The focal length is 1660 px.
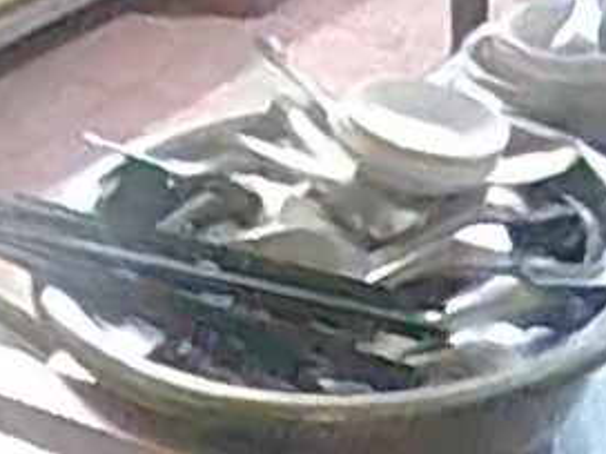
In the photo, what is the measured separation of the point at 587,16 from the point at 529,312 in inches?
17.41

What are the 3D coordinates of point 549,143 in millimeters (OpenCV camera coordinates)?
(143, -49, 964)

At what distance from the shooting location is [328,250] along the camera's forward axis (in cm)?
84.9

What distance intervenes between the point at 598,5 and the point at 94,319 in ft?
1.79

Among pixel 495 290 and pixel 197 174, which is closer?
pixel 495 290

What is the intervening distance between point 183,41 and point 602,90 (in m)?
1.79

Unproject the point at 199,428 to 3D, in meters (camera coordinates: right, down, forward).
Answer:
(-0.046, 0.091, 0.756)

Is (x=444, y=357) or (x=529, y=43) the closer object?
(x=444, y=357)

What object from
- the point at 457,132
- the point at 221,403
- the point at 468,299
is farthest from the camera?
the point at 457,132

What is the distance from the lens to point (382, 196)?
0.88m

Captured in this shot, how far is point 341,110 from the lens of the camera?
2.990ft

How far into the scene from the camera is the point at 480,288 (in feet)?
2.75

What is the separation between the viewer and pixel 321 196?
2.903 feet

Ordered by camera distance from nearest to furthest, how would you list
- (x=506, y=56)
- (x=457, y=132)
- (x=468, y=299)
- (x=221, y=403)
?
(x=221, y=403), (x=468, y=299), (x=457, y=132), (x=506, y=56)

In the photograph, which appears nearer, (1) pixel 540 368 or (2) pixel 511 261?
(1) pixel 540 368

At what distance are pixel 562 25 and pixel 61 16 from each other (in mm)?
1719

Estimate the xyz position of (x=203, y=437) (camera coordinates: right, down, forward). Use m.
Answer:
(-0.044, 0.095, 0.756)

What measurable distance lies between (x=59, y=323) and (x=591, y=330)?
25.4cm

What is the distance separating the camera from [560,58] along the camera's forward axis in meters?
1.17

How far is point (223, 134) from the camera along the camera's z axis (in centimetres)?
97.2

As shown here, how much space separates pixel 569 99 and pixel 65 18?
1.77m

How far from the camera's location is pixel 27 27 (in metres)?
2.79

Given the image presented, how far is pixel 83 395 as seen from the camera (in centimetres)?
79.0
